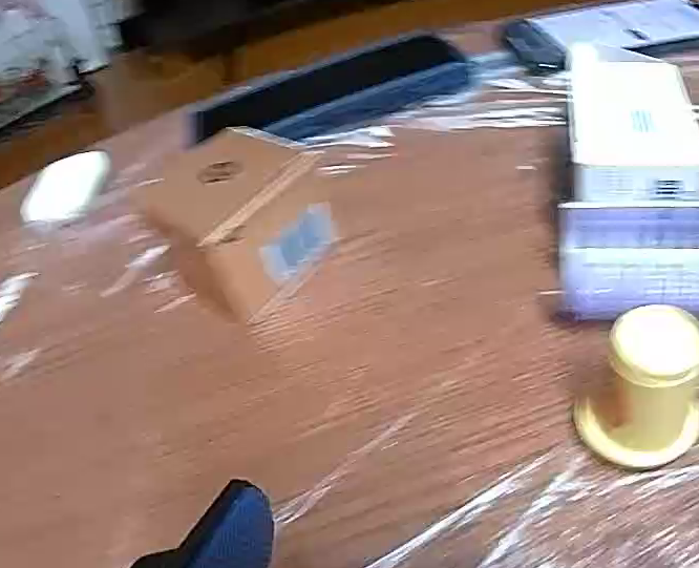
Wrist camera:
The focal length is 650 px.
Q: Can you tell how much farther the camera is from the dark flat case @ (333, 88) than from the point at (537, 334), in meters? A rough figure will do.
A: approx. 0.13 m
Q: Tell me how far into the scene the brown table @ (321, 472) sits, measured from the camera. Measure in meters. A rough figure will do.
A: approx. 0.20 m
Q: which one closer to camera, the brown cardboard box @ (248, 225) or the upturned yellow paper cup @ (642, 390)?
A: the upturned yellow paper cup
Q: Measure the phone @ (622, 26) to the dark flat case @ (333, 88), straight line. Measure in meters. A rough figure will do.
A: approx. 0.18 m
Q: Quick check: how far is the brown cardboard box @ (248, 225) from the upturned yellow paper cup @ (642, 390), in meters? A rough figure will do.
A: approx. 0.15 m
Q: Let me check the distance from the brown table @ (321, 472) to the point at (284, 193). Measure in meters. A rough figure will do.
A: approx. 0.10 m
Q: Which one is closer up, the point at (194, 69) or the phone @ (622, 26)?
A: the phone @ (622, 26)
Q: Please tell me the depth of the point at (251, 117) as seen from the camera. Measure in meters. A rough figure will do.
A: approx. 0.34 m
